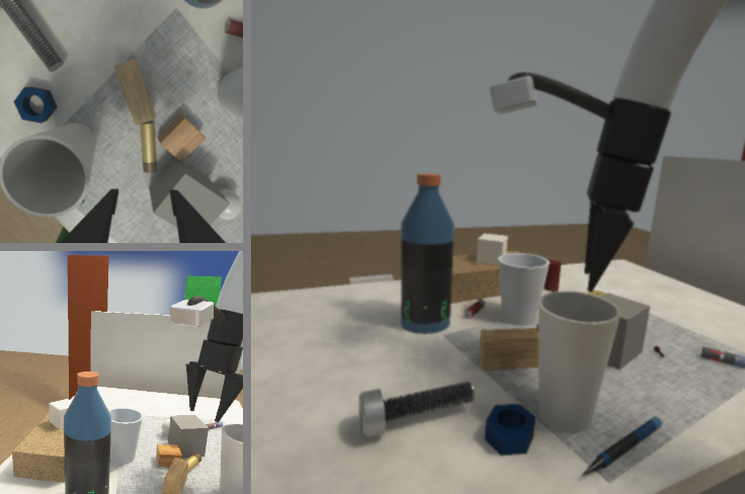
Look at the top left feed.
[INFO] nearer to end effector the cup at (49, 170) vs the nut: the cup
[INFO] planar TCP move to the block at (181, 138): right: 4.4 centimetres, then up: 1.4 centimetres
[INFO] jaw tip to the battery at (148, 147) distance: 9.4 centimetres
[INFO] the ball forward distance from tips along the approach axis: 7.1 centimetres
[INFO] the block at (181, 138) z-depth: 26.5 centimetres
